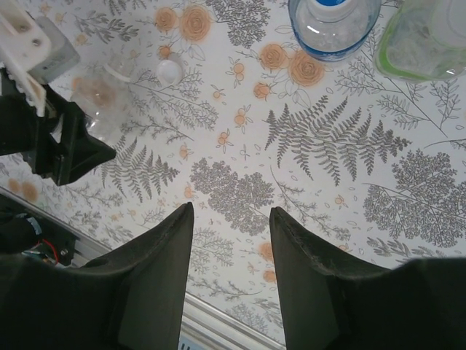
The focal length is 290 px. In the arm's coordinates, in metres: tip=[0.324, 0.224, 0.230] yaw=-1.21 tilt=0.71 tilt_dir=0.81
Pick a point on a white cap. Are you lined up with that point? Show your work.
White cap: at (325, 10)
Where the gripper would land if it went straight down: (295, 149)
Error right in the picture ~ 0.036 m
Error up in the picture ~ 0.107 m
Picture right, in the arm's axes = (cos(yaw), sin(yaw)) = (cos(-1.21), sin(-1.21)) = (0.353, -0.936)
Picture up, in the arm's axes = (-sin(yaw), cos(yaw)) = (0.936, 0.353)
Move = error right * picture right + error up * picture up = 0.036 * (0.353, -0.936) + 0.107 * (0.936, 0.353) = (0.113, 0.004) m
New position = tip + move = (0.324, 0.224) + (0.113, 0.004) = (0.437, 0.228) m
Distance to move = sqrt(0.113**2 + 0.004**2) = 0.113 m
Lined up (within 0.02 m)? 0.113 >= 0.02, so no
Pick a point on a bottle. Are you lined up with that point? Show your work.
Bottle: at (330, 28)
Where the gripper would land if it went straight down: (295, 149)
Error right in the picture ~ 0.038 m
Error up in the picture ~ 0.101 m
Picture right, in the arm's axes = (cos(yaw), sin(yaw)) = (cos(-1.21), sin(-1.21)) = (0.353, -0.936)
Picture up, in the arm's axes = (-sin(yaw), cos(yaw)) = (0.936, 0.353)
Move = error right * picture right + error up * picture up = 0.038 * (0.353, -0.936) + 0.101 * (0.936, 0.353) = (0.108, 0.000) m
New position = tip + move = (0.324, 0.224) + (0.108, 0.000) = (0.432, 0.224) m
Distance to move = sqrt(0.108**2 + 0.000**2) = 0.108 m
Lined up (within 0.02 m)? 0.108 >= 0.02, so no
